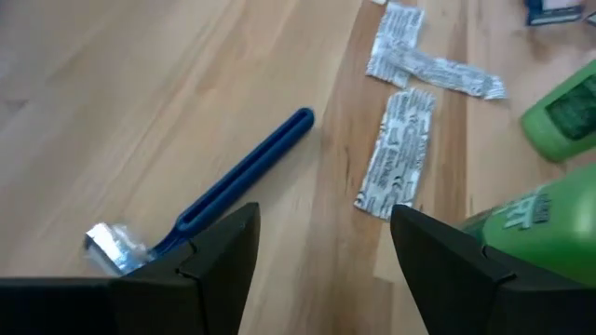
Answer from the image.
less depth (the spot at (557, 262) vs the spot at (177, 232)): The spot at (557, 262).
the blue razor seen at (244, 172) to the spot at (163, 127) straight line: 0.050m.
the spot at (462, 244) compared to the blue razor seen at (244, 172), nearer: The spot at (462, 244).
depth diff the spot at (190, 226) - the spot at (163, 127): -0.027m.
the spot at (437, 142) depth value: 0.182m.
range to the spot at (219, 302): 0.068m.
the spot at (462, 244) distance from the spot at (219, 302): 0.060m.
